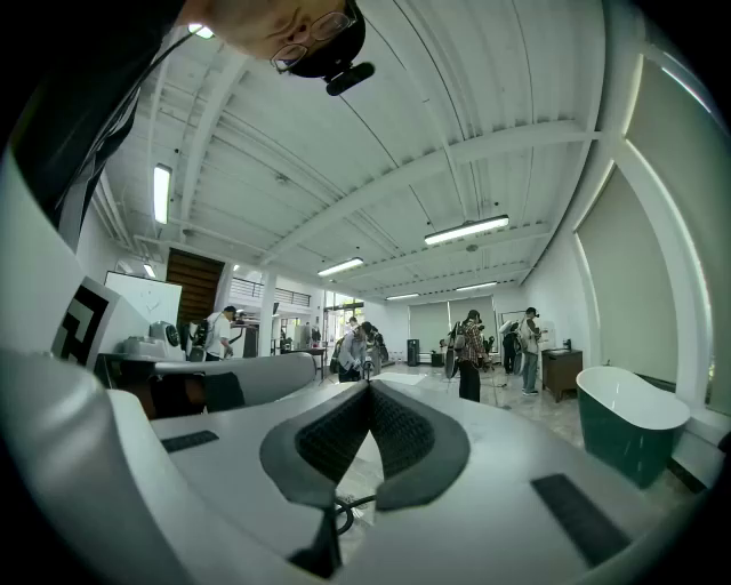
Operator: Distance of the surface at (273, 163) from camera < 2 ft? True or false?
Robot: false
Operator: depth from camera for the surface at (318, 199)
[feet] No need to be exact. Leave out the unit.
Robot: 7
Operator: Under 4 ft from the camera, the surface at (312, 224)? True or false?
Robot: false
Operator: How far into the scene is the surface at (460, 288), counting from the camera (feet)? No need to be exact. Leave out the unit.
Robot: 16
